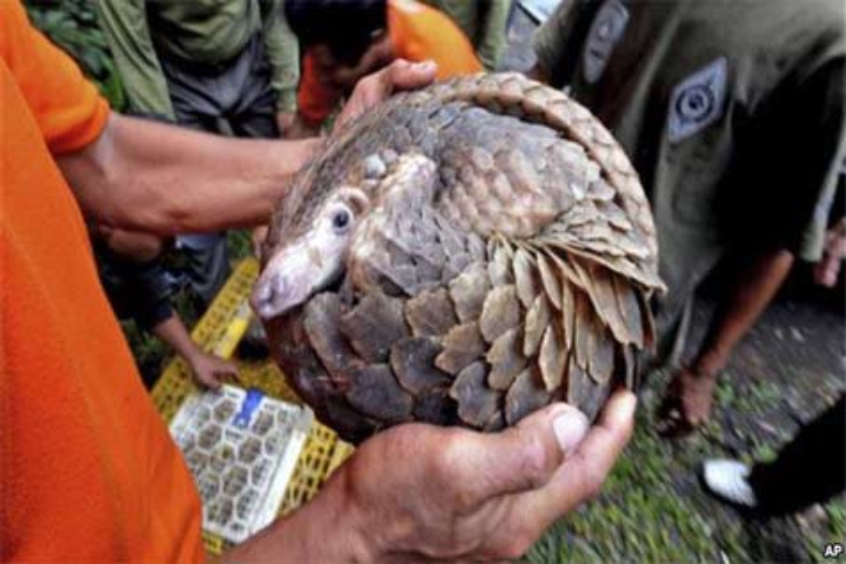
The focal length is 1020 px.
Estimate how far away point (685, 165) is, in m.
1.591
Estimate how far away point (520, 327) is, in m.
1.154
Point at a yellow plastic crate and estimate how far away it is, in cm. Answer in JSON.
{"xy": [252, 375], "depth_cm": 193.7}
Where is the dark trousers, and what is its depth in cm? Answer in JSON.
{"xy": [219, 114], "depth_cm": 221.8}
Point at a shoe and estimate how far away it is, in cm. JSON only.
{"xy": [729, 481], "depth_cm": 200.2}
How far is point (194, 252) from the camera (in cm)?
218.3
